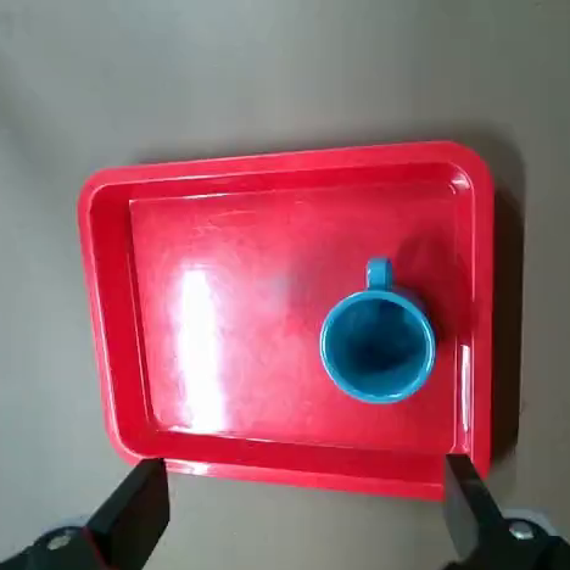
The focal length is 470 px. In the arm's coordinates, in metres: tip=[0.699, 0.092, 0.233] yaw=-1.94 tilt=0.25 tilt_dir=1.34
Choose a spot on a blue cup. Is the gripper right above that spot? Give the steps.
Blue cup: at (375, 345)
Going straight down, the gripper lands at: (395, 322)
Error right in the image ~ -0.015 m
Error up in the image ~ -0.019 m
Image right, in the arm's axes = (cos(yaw), sin(yaw)) = (cos(-1.94), sin(-1.94)) = (-0.361, -0.933)
Image up, in the arm's axes = (-sin(yaw), cos(yaw)) = (0.933, -0.361)
Move = error right * image right + error up * image up = -0.015 * (-0.361, -0.933) + (-0.019) * (0.933, -0.361) = (-0.012, 0.021) m
Goal = tip + move = (0.699, 0.092) + (-0.012, 0.021) = (0.687, 0.113) m
Distance to move = sqrt((-0.012)**2 + 0.021**2) = 0.024 m
Lined up (within 0.02 m)? 0.024 >= 0.02, so no
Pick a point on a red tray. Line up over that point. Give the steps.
Red tray: at (225, 329)
Going straight down, the gripper lands at: (395, 322)
Error right in the image ~ -0.148 m
Error up in the image ~ -0.013 m
Image right, in the arm's axes = (cos(yaw), sin(yaw)) = (cos(-1.94), sin(-1.94)) = (-0.361, -0.933)
Image up, in the arm's axes = (-sin(yaw), cos(yaw)) = (0.933, -0.361)
Move = error right * image right + error up * image up = -0.148 * (-0.361, -0.933) + (-0.013) * (0.933, -0.361) = (0.041, 0.143) m
Goal = tip + move = (0.699, 0.092) + (0.041, 0.143) = (0.740, 0.235) m
Distance to move = sqrt(0.041**2 + 0.143**2) = 0.149 m
Already lined up (within 0.02 m)? 0.149 >= 0.02, so no
